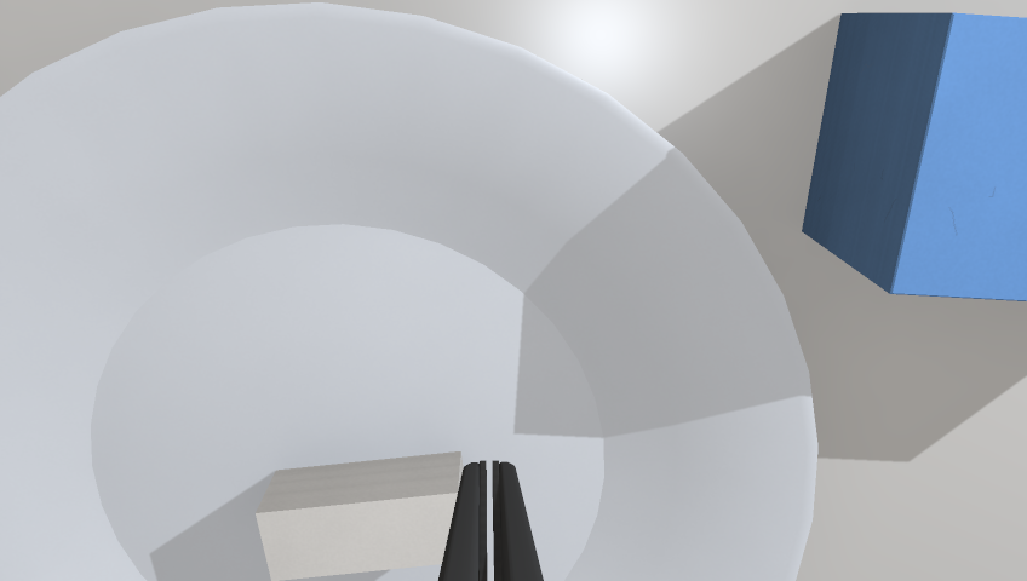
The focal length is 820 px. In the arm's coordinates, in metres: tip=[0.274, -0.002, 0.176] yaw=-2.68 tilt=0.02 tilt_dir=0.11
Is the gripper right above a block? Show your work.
Block: at (359, 516)
Spot straight below the gripper: (491, 312)
Gap right in the image ≈ -0.033 m
Gap up in the image ≈ -0.047 m
Image right, in the arm's axes = (cos(yaw), sin(yaw)) = (cos(-2.68), sin(-2.68)) = (-0.895, -0.445)
Image up, in the arm's axes = (-sin(yaw), cos(yaw)) = (0.445, -0.895)
Move = gap right * image right + gap up * image up = -0.033 * (-0.895, -0.445) + (-0.047) * (0.445, -0.895) = (0.009, 0.057) m
Goal = tip + move = (0.274, -0.002) + (0.009, 0.057) = (0.283, 0.055) m
Length of the move = sqrt(0.009^2 + 0.057^2) = 0.058 m
Lined up (within 0.02 m)? 0.058 >= 0.02, so no
